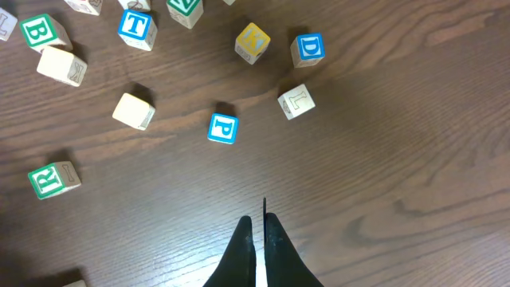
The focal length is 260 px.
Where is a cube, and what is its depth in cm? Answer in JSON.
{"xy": [53, 179], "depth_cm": 26.8}
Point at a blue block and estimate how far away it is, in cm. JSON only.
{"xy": [224, 126], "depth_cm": 29.3}
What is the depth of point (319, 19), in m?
0.350
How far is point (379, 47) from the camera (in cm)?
36.0
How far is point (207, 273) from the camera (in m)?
0.313
